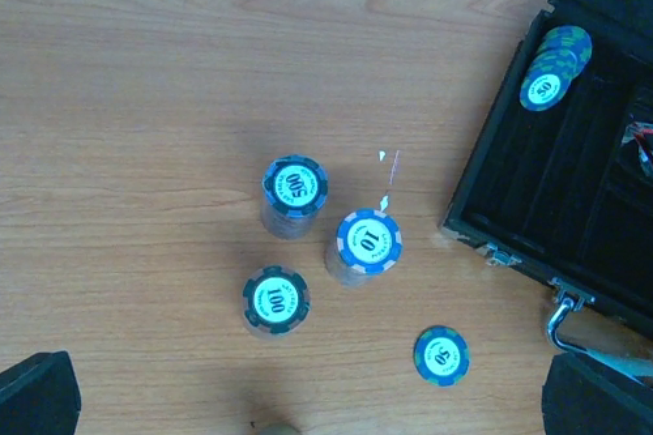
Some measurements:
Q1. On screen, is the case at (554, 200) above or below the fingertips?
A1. Above

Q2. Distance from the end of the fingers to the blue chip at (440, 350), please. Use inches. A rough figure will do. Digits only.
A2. 11

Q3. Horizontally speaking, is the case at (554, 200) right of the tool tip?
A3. Yes

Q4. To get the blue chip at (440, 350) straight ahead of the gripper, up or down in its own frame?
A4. down

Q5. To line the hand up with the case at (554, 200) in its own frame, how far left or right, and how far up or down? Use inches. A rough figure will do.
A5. 7 to the right, 4 down

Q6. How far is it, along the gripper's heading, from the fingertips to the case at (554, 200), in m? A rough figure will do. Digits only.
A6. 0.28

